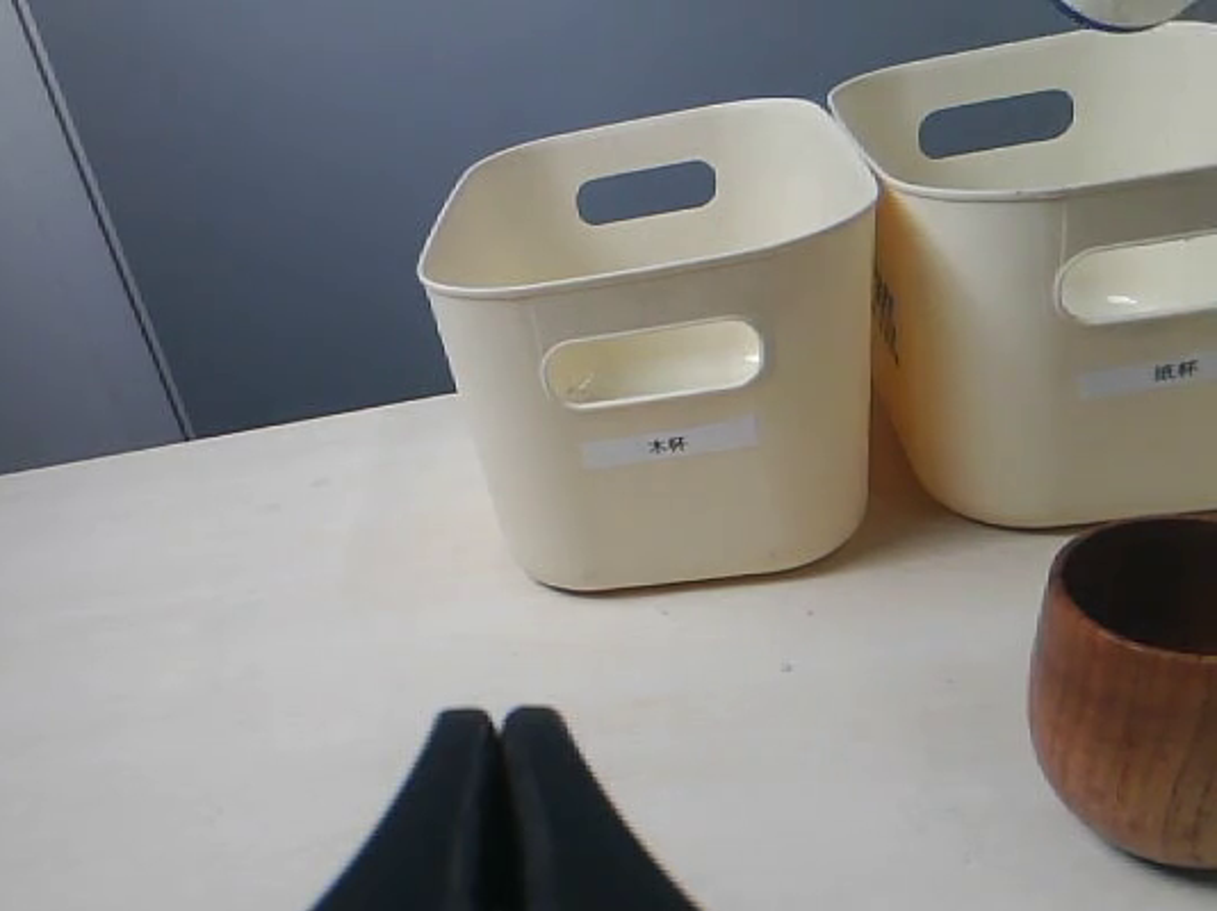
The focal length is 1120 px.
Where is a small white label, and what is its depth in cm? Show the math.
Position in the image: (728, 433)
Edge pixels: (585, 459), (758, 430)
Span in the image = √((758 - 585)² + (459 - 430)²) = 175 px
True span ≈ 7.0 cm
Depth = focal length · true span / span in the image = 1120 · 7.0 / 175 = 44.8 cm
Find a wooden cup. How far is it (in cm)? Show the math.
Position in the image: (1122, 666)
Edge pixels: (1122, 522), (1122, 848)
Span in the image = 848 - 522 = 326 px
True span ≈ 9.3 cm
Depth = focal length · true span / span in the image = 1120 · 9.3 / 326 = 32.0 cm
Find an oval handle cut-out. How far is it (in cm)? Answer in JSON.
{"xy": [1042, 115], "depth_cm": 63.7}
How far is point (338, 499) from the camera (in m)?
0.64
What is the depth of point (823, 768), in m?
0.39
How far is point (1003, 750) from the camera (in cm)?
37.8
